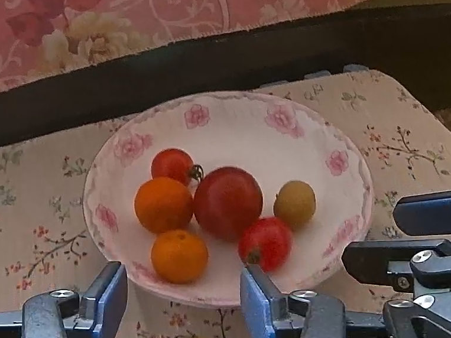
Question: To grasp the red tomato at (228, 198), what opening width is needed? (Unit: mm) Reply in plain English.
Answer: From the image, the width of the red tomato at (228, 198) is estimated at 42 millimetres.

Question: Which of these two is further from the camera: the pink floral bedspread at (2, 14), the orange tomato at (179, 254)? Reply in plain English.
Answer: Measured from the camera, the farther of the pink floral bedspread at (2, 14) and the orange tomato at (179, 254) is the pink floral bedspread.

Question: How far is the orange tomato at (179, 254) away from the plate at (264, 134)? (Unit: mm) Reply in plain English.
Answer: The distance separating the orange tomato at (179, 254) and the plate at (264, 134) is roughly 132 millimetres.

